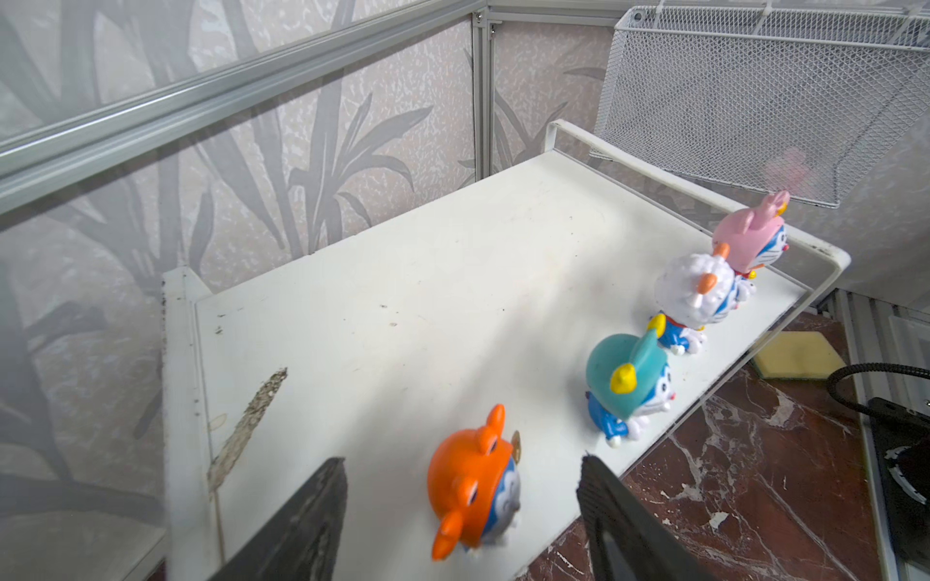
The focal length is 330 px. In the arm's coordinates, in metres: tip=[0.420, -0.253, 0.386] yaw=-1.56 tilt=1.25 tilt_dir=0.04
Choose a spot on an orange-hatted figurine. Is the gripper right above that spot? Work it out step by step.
Orange-hatted figurine: at (472, 483)
Going straight down, the gripper lands at: (460, 477)
Error right in the picture ≈ 0.003 m
Error up in the picture ≈ -0.004 m
Picture right, in the arm's axes = (cos(yaw), sin(yaw)) = (cos(-1.56), sin(-1.56)) = (0.011, -1.000)
Picture up, in the arm's axes = (-sin(yaw), cos(yaw)) = (1.000, 0.011)
Move = error right * picture right + error up * picture up = 0.003 * (0.011, -1.000) + (-0.004) * (1.000, 0.011) = (-0.004, -0.003) m
Target = tip + move = (0.420, -0.253) + (-0.004, -0.003) = (0.416, -0.256) m
Distance to move = sqrt((-0.004)^2 + (-0.003)^2) = 0.005 m
Lined up (within 0.02 m)? 0.005 < 0.02, so yes
